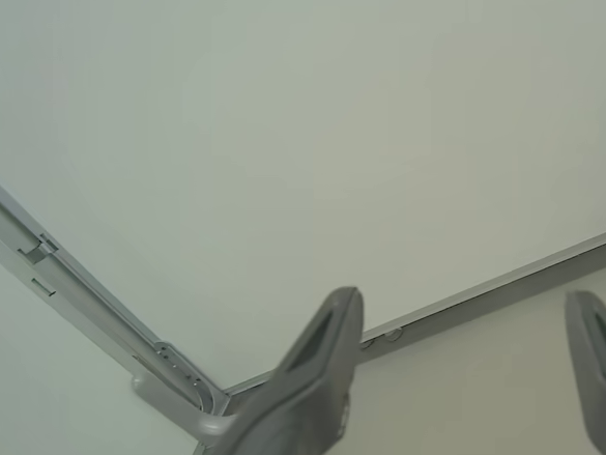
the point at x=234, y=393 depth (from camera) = 108.7 cm.
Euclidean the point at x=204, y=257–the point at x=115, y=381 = 24.1 cm.
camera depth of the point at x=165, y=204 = 89.7 cm.
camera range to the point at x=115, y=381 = 90.7 cm.
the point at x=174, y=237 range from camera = 92.8 cm.
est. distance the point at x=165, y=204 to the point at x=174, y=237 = 6.2 cm.
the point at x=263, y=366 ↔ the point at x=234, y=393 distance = 10.6 cm.
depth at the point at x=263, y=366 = 103.2 cm.
